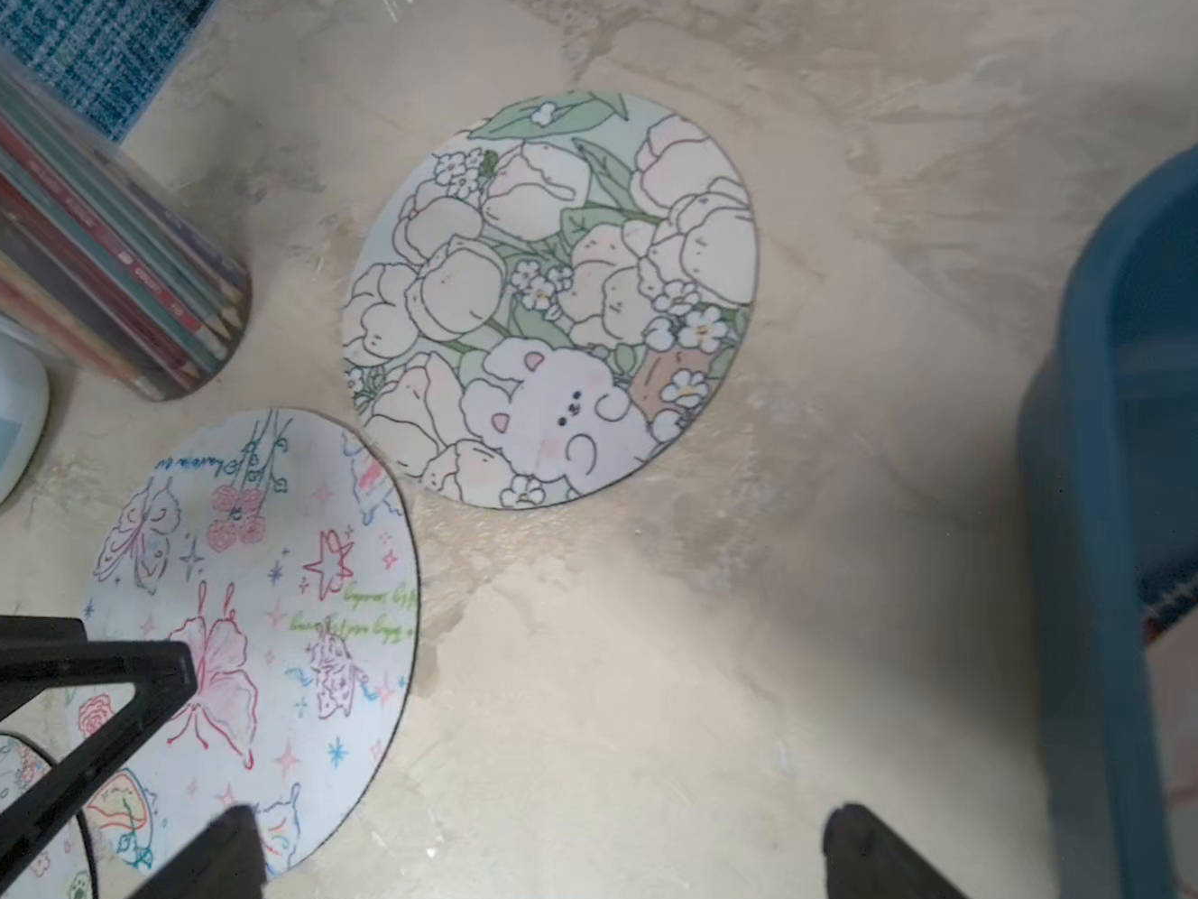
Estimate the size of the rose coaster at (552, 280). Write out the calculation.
Real span ≈ 18.1 cm
Edge pixels: (423, 482), (679, 116)
Span in the image = √((679 - 423)² + (482 - 116)²) = 447 px
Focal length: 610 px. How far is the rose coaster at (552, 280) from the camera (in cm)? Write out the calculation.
Distance = focal length × real span / span in the image = 610 × 18.1 / 447 = 24.7 cm
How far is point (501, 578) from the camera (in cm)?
23.2
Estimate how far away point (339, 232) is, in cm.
29.9
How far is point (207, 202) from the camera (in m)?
0.33
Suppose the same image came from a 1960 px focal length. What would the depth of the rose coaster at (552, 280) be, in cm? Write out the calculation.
Distance = focal length × real span / span in the image = 1960 × 18.1 / 447 = 79.4 cm
